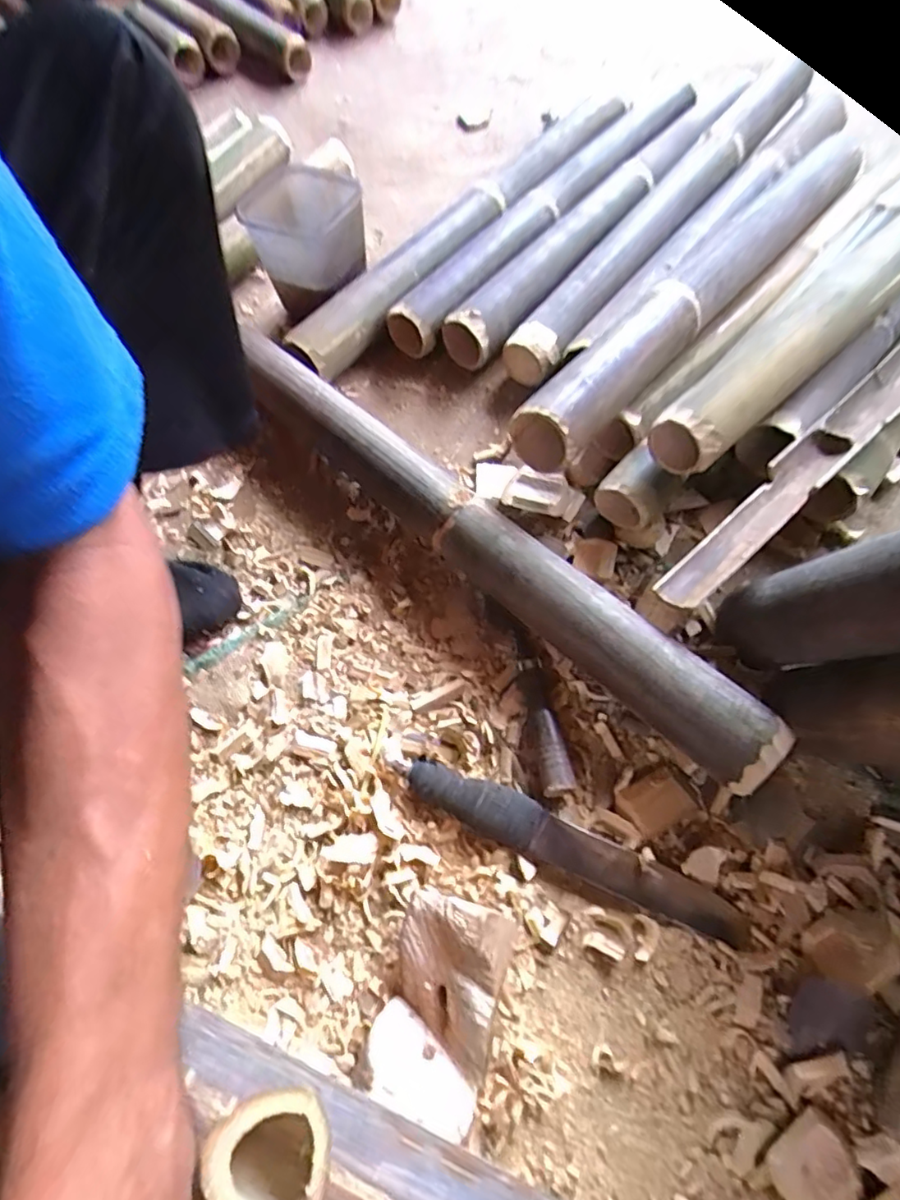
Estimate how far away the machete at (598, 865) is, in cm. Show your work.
Endpoints: (408, 769), (748, 940)
Physical size ≈ 28.0 cm
Size in pixels = √((748 − 408)² + (940 − 769)²) = 381 px
Focal length ≈ 590 px
Depth = focal length × physical size ÷ size in pixels = 590 × 28.0 ÷ 381 = 43.4 cm
